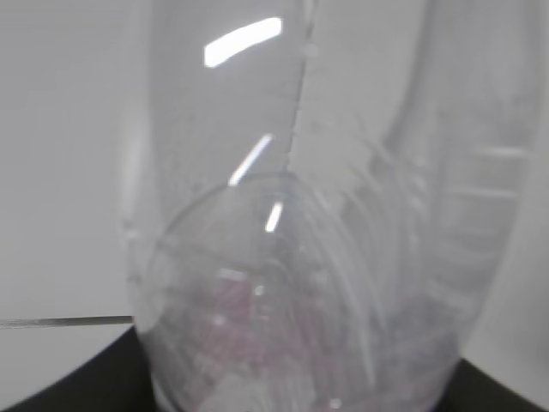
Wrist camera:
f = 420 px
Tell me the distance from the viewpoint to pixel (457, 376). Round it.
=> Somewhere near 8 centimetres.
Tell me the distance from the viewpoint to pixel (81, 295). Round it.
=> Somewhere near 33 centimetres.
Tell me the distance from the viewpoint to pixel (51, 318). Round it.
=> Somewhere near 33 centimetres.
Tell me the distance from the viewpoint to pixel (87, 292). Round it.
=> Somewhere near 33 centimetres.
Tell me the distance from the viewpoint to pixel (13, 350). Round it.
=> Somewhere near 33 centimetres.
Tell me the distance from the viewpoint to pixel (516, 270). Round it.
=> Somewhere near 30 centimetres.
